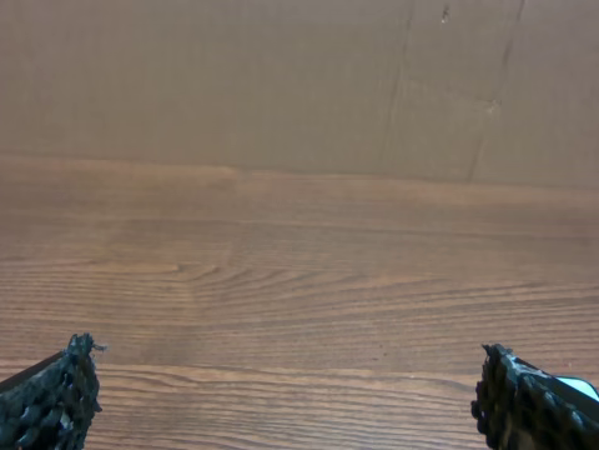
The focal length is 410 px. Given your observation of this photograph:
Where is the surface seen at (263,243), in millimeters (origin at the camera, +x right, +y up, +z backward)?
(-39, -20, -445)

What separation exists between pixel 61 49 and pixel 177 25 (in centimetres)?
16.2

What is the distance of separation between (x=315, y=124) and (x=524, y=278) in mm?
340

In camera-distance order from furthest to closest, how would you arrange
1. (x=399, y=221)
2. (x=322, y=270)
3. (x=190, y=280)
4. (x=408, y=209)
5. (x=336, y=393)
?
(x=408, y=209)
(x=399, y=221)
(x=322, y=270)
(x=190, y=280)
(x=336, y=393)

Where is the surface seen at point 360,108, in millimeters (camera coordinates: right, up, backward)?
(87, 168, -586)

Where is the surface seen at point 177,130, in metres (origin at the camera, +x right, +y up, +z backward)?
(-0.179, 0.139, -0.594)

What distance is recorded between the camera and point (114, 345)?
0.999 feet

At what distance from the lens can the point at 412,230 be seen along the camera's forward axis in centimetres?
49.4

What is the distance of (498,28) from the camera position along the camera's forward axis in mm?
540

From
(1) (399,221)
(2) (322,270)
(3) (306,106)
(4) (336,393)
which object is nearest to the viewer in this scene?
(4) (336,393)

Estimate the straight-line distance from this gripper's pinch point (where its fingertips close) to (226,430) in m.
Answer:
0.191

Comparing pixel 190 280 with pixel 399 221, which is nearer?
pixel 190 280

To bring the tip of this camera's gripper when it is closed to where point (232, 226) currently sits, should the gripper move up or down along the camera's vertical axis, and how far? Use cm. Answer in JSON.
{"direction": "up", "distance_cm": 3.2}

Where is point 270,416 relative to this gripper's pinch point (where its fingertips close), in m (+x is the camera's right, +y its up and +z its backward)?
(-0.017, -0.092, -0.170)

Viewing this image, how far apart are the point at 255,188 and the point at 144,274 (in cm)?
22.0

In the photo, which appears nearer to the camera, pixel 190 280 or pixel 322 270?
pixel 190 280

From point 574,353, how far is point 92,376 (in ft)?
1.237

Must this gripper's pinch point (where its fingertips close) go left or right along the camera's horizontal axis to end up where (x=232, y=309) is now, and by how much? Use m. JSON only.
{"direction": "left", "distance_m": 0.056}

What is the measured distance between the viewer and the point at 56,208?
0.476 metres

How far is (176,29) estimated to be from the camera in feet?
1.730

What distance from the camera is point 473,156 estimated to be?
0.628 meters

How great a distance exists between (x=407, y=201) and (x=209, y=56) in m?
0.335

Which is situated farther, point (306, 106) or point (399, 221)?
point (306, 106)

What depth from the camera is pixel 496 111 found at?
594 mm

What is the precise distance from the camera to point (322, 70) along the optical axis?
559 millimetres

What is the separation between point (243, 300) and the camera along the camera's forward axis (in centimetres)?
36.1

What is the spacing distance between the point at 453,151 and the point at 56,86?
0.585 meters
